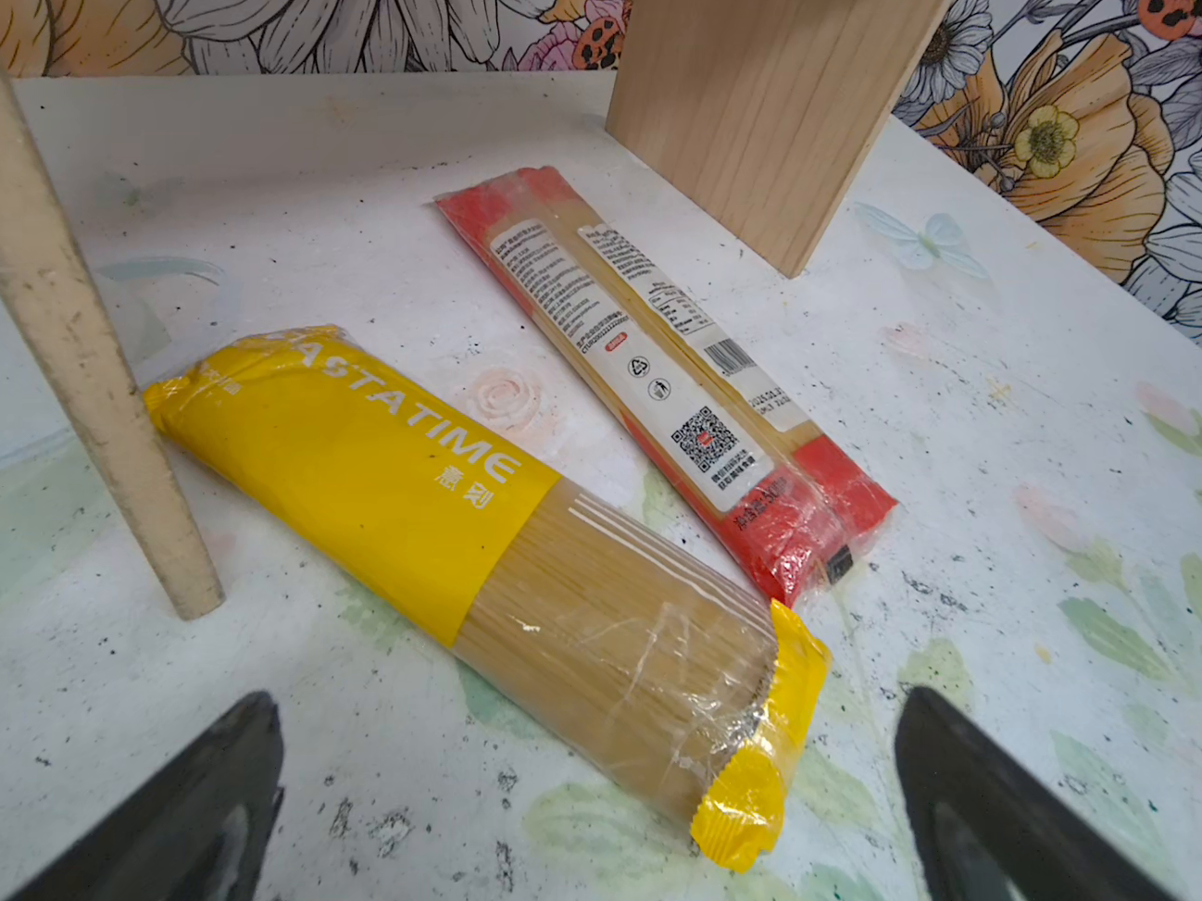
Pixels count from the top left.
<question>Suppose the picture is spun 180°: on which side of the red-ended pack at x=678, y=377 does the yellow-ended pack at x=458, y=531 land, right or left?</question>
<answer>Right</answer>
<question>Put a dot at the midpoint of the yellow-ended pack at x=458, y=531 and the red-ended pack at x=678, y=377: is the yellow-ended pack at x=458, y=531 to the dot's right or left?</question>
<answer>Left</answer>
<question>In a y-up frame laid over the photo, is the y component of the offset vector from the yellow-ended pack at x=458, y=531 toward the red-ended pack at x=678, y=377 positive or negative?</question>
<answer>Positive</answer>
